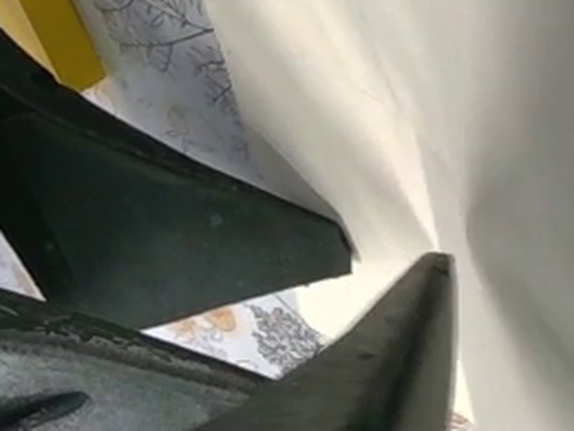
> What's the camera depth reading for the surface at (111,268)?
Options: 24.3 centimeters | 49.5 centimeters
24.3 centimeters
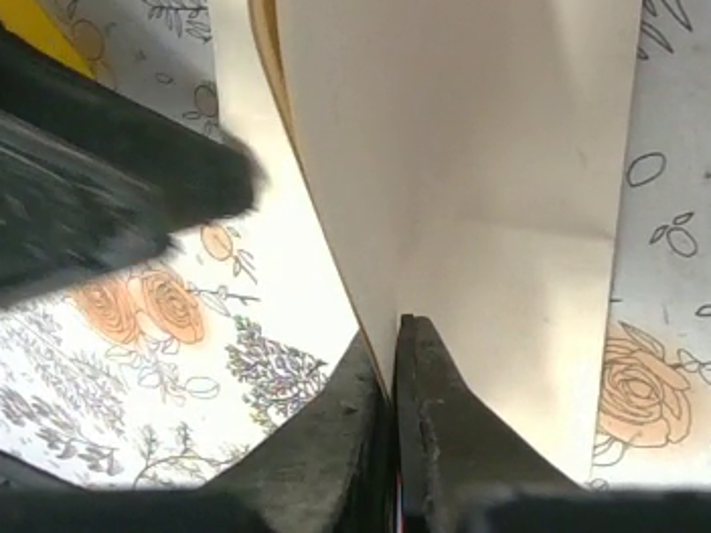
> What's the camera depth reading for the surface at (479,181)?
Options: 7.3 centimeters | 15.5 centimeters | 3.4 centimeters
15.5 centimeters
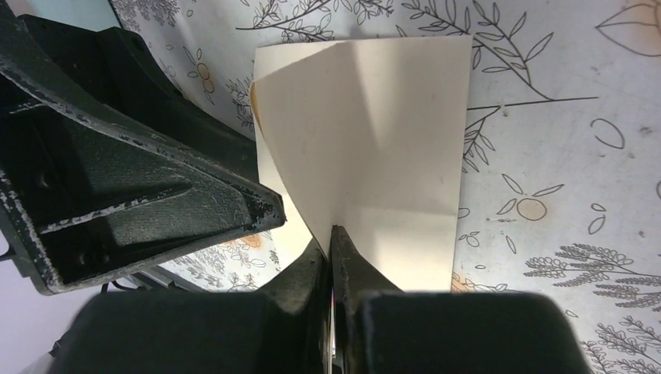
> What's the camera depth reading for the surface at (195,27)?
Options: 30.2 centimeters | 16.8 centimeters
16.8 centimeters
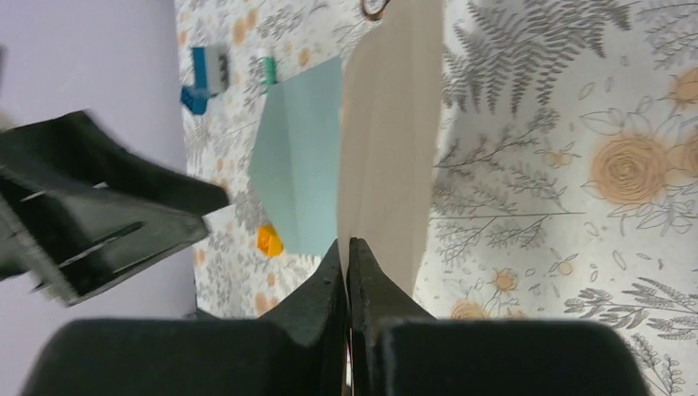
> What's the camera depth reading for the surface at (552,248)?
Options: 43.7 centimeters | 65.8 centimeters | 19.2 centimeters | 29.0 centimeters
29.0 centimeters
